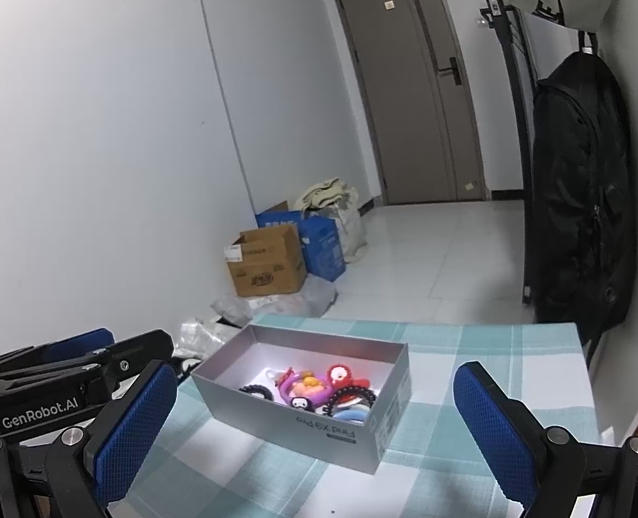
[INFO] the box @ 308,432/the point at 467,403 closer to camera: the point at 467,403
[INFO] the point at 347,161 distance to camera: 2.32 meters
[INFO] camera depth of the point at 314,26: 1.94 meters
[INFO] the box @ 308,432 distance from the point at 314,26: 2.47 meters
